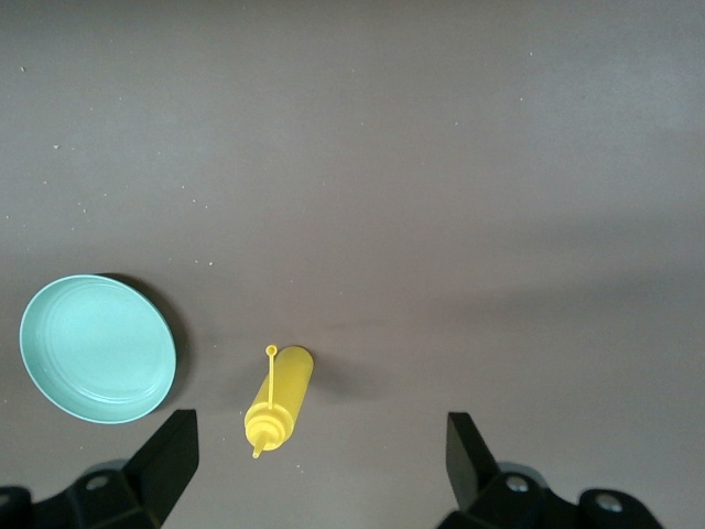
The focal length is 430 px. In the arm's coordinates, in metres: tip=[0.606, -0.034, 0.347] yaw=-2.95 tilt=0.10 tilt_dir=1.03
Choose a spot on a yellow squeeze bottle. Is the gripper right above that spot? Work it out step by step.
Yellow squeeze bottle: pixel (270, 418)
Spot straight below the gripper: (362, 260)
Offset right in the image ≈ -0.046 m
Offset up in the image ≈ -0.050 m
Image right, in the arm's axes = (cos(yaw), sin(yaw)) = (cos(-2.95), sin(-2.95)) = (-0.982, -0.190)
Image up, in the arm's axes = (-sin(yaw), cos(yaw)) = (0.190, -0.982)
Move = offset right * image right + offset up * image up = -0.046 * (-0.982, -0.190) + (-0.050) * (0.190, -0.982) = (0.036, 0.058) m
Goal = tip + move = (0.606, -0.034) + (0.036, 0.058) = (0.642, 0.024) m
Length of the move = sqrt(0.036^2 + 0.058^2) = 0.068 m
Lined up (within 0.02 m)? 0.068 >= 0.02, so no
